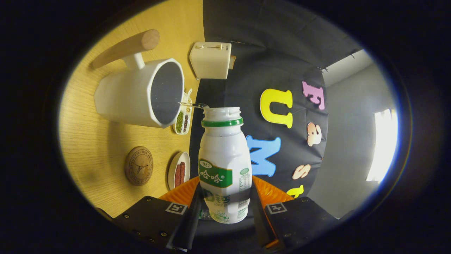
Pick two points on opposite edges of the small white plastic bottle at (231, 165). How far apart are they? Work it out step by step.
Real span ≈ 4.7 cm
Opposite edges: (198, 165), (251, 165)
Span in pixels = 251 - 198 = 53 px
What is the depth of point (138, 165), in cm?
15.2
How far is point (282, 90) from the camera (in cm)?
63.7
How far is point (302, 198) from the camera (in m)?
0.07
